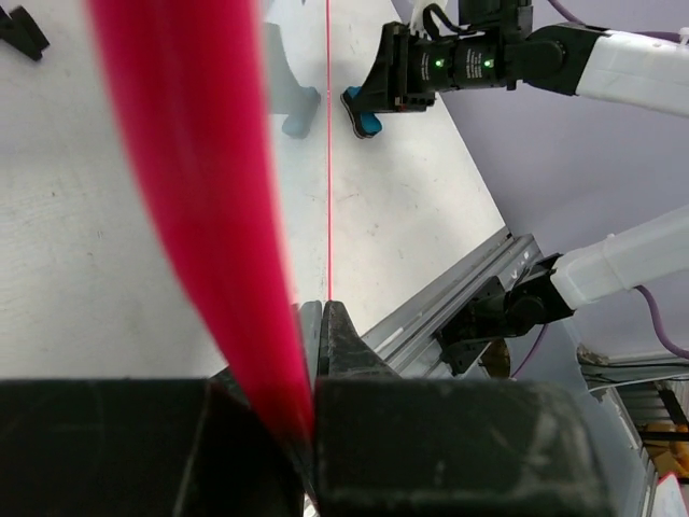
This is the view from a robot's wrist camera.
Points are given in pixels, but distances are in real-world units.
What distance separates the spot at x=518, y=115 from the spot at x=339, y=316? No need to be exact.
Answer:
about 774 millimeters
How far apart, point to point, are the spot at x=560, y=27 and the spot at x=674, y=289? No need to be exact.
Answer:
about 547 millimeters
The spot at x=560, y=27 is how far from the camera? No need to be exact.
Answer:
about 397 millimeters
